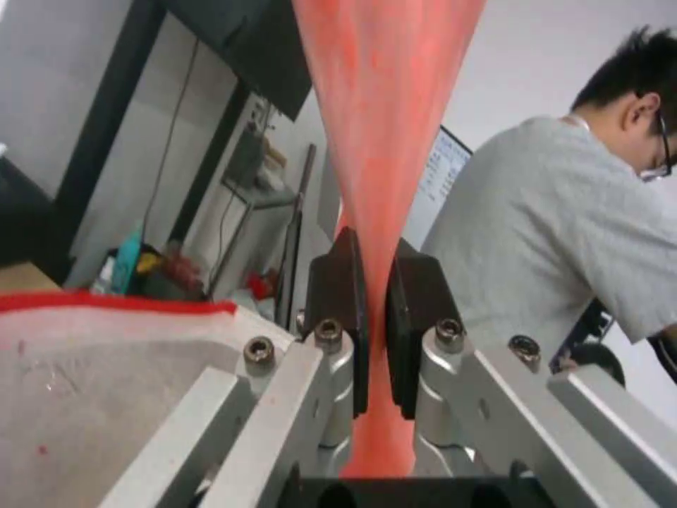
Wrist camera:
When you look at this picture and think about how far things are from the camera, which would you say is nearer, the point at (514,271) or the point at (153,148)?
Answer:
the point at (514,271)
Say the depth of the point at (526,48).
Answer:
229.5 cm
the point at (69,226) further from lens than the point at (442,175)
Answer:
no
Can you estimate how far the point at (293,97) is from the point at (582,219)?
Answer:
94.7 cm
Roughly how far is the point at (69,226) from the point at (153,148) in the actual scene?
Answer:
35.8 cm
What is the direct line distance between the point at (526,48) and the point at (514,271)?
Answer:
212.8 cm
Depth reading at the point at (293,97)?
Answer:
123.4 cm
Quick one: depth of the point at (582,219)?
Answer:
62.8 cm
